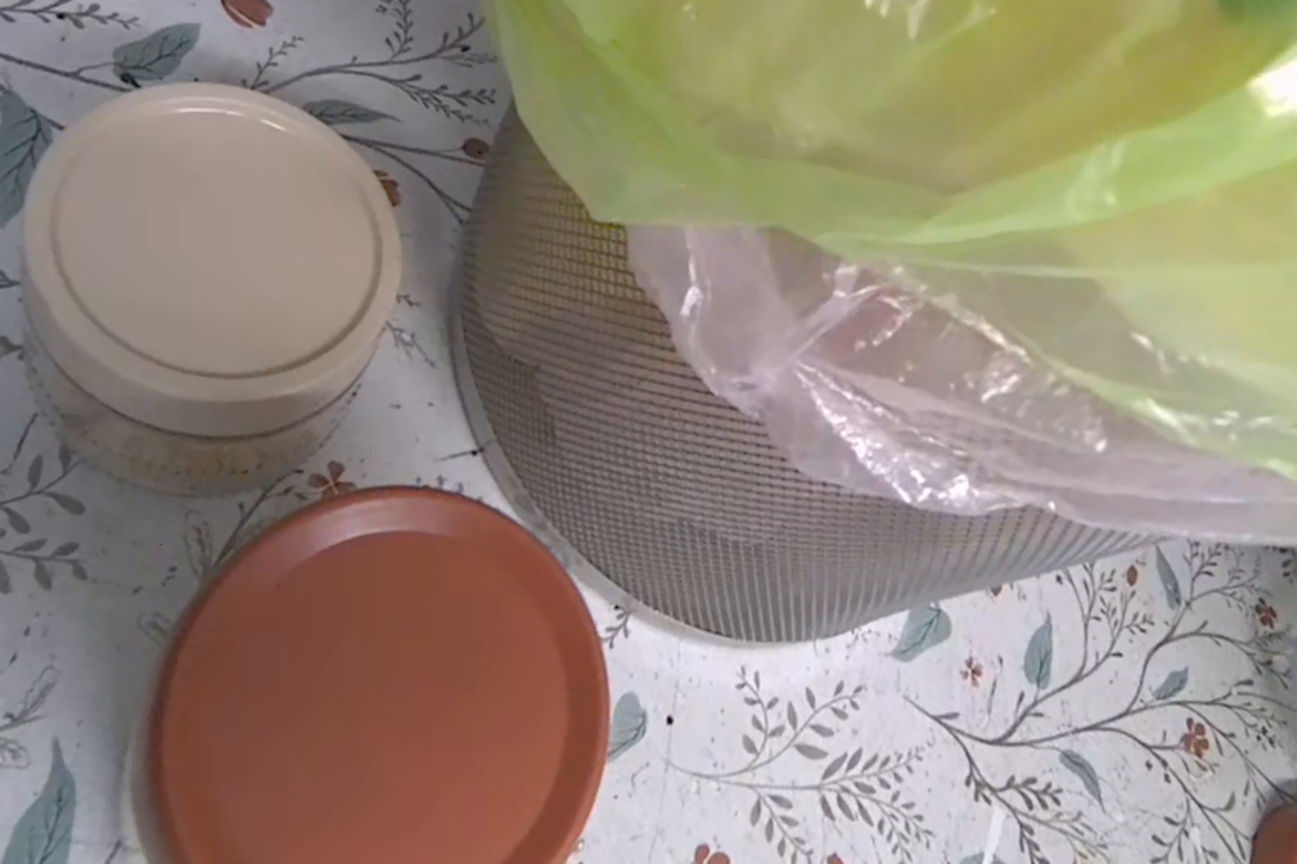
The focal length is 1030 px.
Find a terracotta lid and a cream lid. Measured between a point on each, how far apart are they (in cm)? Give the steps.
Terracotta lid: at (374, 748), depth ≈ 18.2 cm
Cream lid: at (212, 238), depth ≈ 23.9 cm
Gap across the image ≈ 10.8 cm
Depth gap = 23.9 − 18.2 = 5.7 cm
Total distance = √(gap across the image² + depth gap²) = √(10.8² + 5.7²) = 12.2 cm
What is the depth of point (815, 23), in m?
0.13
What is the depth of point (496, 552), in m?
0.21
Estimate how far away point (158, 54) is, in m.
0.33
